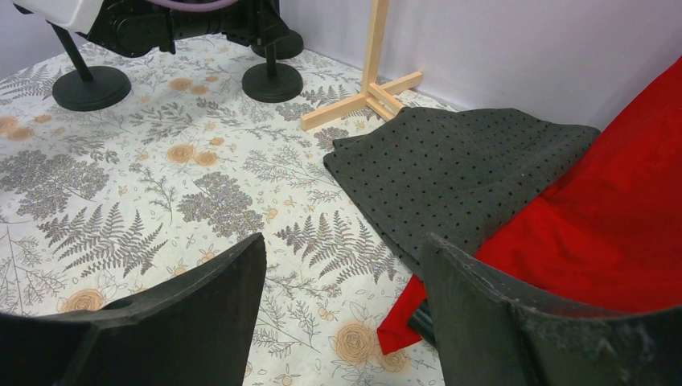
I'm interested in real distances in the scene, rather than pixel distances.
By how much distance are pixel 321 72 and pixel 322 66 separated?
0.92 inches

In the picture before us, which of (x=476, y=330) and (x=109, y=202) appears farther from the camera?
(x=109, y=202)

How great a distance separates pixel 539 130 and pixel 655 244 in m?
0.28

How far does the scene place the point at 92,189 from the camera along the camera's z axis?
0.46 meters

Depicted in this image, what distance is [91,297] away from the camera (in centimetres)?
37.0

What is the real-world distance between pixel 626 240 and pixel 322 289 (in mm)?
341

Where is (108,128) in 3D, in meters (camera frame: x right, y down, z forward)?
(-0.368, -0.107, 0.536)

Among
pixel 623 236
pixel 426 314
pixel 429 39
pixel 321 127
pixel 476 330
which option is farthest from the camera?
pixel 429 39

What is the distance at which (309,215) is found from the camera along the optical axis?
1.522 feet

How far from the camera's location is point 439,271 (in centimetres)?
11.9

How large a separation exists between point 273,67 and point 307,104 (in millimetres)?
89

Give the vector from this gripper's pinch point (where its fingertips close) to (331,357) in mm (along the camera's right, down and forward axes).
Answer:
(-12, 146, 205)

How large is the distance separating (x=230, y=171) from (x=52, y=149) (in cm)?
26.1

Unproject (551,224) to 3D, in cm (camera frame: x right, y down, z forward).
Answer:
(25.5, 3.4, 42.5)

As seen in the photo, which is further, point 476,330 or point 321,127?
point 321,127

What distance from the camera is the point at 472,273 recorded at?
0.312 feet

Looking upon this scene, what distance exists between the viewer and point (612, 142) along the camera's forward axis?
1.395 ft

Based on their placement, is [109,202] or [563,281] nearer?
[563,281]

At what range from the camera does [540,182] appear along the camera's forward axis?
431mm

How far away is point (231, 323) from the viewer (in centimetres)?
10.4

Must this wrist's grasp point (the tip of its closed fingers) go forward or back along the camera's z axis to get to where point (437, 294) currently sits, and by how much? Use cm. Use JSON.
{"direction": "back", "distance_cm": 2.6}

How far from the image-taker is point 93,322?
4.9 centimetres

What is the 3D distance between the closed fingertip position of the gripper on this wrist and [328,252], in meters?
0.29

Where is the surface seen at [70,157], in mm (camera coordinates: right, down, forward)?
(-392, -57, 492)

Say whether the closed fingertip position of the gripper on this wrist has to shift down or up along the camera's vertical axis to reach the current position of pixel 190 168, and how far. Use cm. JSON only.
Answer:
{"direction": "up", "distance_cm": 5.9}

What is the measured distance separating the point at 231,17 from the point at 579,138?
1.705 feet

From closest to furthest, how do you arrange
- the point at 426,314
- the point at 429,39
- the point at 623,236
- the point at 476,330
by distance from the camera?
the point at 476,330, the point at 426,314, the point at 623,236, the point at 429,39
